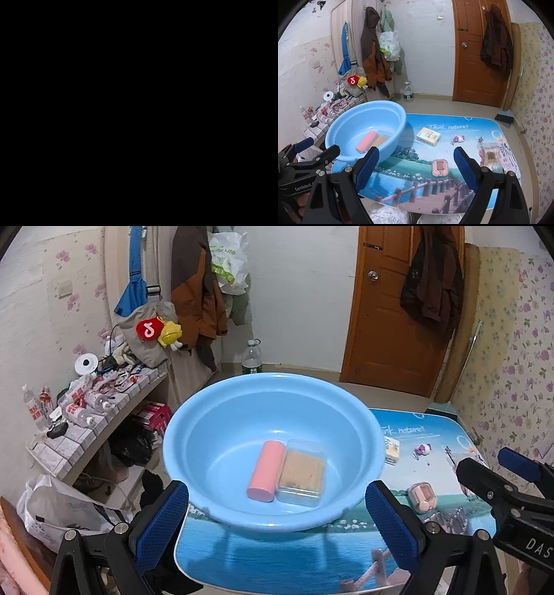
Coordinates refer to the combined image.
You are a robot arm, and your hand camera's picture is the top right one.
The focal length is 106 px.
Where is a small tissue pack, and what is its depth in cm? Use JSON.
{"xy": [428, 136], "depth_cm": 31.4}
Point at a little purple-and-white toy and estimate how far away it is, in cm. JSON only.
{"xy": [458, 138], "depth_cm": 30.7}
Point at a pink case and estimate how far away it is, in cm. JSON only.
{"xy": [440, 168], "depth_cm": 22.3}
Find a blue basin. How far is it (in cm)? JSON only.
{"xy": [347, 124], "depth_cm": 32.3}
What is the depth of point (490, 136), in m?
0.314
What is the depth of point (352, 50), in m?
0.751
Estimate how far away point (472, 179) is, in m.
0.063
